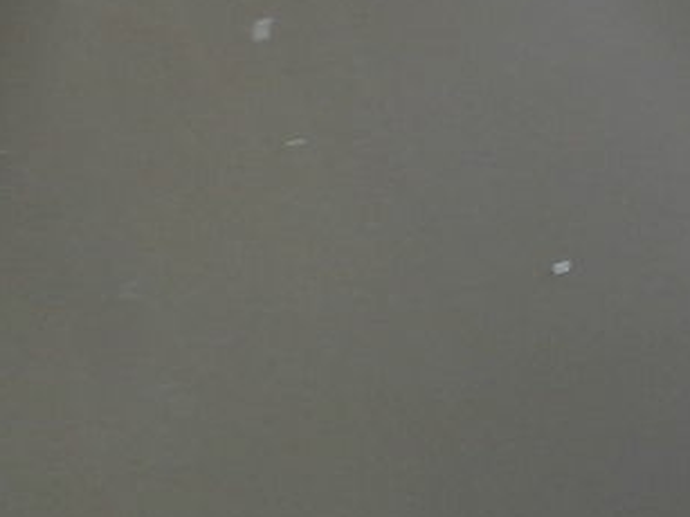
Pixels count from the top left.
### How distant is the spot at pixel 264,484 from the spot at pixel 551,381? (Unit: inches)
That's roughly 3.6 inches.

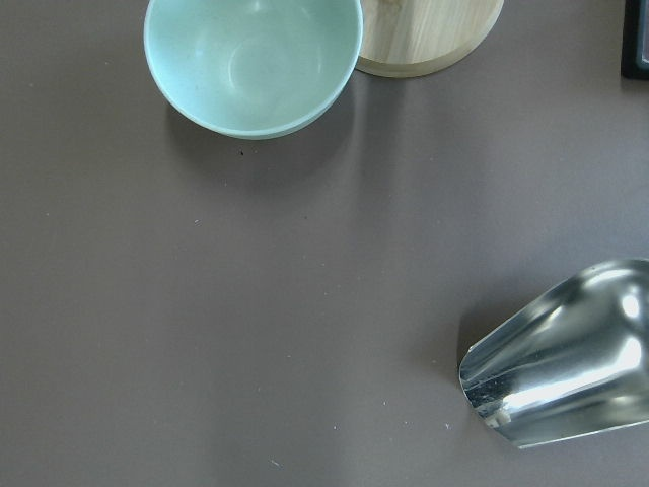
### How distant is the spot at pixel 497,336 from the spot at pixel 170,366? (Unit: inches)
That's roughly 8.6 inches.

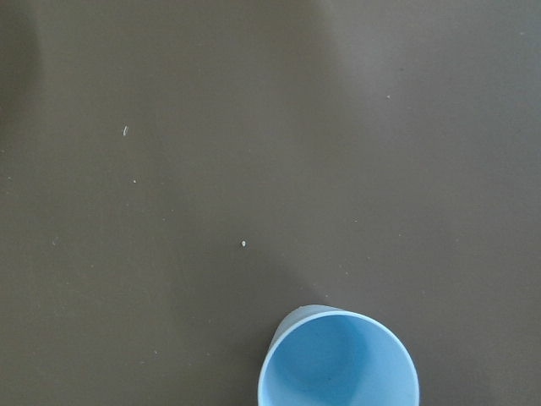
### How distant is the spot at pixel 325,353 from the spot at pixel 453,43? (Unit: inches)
That's roughly 9.7 inches.

